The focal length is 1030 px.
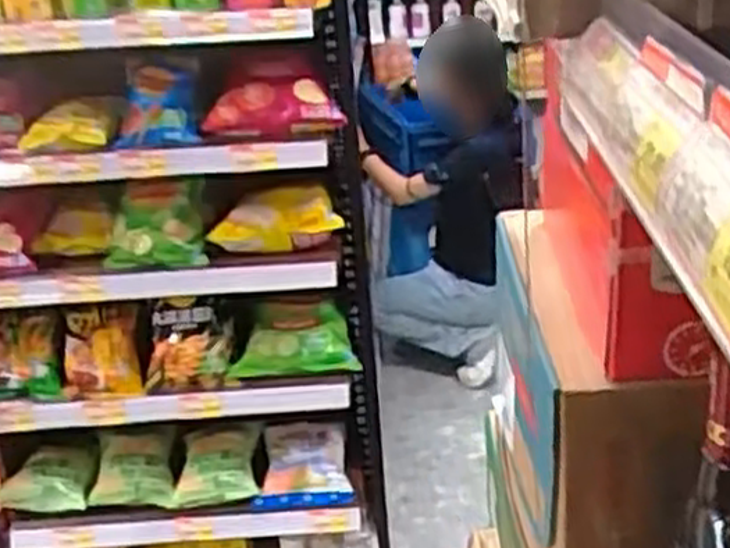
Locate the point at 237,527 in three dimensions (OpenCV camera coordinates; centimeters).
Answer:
(-21.9, 43.6, 178.2)

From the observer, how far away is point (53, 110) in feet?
5.066

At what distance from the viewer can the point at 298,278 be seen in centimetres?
160.7

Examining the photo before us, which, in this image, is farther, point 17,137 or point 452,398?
point 452,398

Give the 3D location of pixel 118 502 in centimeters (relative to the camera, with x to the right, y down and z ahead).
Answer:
(-41.9, 39.1, 178.4)

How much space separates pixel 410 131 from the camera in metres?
2.855

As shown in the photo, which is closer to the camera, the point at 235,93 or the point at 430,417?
the point at 235,93

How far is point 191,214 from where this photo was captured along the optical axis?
5.424 feet

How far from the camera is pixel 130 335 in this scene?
1.709m

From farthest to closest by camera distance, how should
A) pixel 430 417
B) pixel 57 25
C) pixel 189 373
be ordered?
pixel 430 417, pixel 189 373, pixel 57 25

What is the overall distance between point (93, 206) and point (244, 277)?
255 millimetres

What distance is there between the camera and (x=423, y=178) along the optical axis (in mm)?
2793

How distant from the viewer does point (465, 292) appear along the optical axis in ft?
9.384

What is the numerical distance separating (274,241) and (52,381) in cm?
44.2

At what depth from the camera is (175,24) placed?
145.3 cm

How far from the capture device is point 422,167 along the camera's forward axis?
2887 millimetres

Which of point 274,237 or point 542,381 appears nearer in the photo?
point 542,381

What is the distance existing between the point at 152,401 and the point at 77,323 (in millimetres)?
177

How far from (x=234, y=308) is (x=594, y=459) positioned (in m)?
1.265

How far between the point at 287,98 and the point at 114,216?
0.324 m

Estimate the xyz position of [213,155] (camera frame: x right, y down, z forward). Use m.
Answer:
(-0.222, -0.175, 1.534)

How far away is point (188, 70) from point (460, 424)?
1433 millimetres

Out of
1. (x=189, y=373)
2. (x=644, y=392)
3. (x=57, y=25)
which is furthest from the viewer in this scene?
(x=189, y=373)
